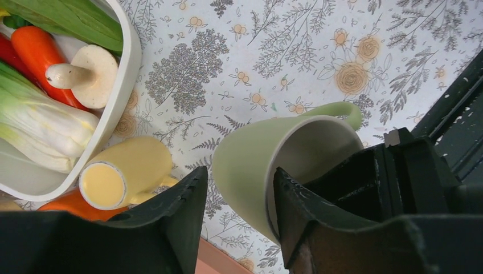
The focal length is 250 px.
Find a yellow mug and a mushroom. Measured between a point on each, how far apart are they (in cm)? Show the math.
Yellow mug: at (126, 171), depth ≈ 26.7 cm
Mushroom: at (86, 76), depth ≈ 29.3 cm
Gap across the image ≈ 12.7 cm
Depth gap = 29.3 - 26.7 = 2.6 cm
Distance = sqrt(gap across the image^2 + depth gap^2) = sqrt(12.7^2 + 2.6^2) = 13.0 cm
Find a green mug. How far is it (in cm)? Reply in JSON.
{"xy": [304, 142], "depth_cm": 18.1}
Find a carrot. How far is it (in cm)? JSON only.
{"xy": [34, 44], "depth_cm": 31.0}
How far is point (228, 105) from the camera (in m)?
0.34
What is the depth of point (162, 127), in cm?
35.5
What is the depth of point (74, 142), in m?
0.29
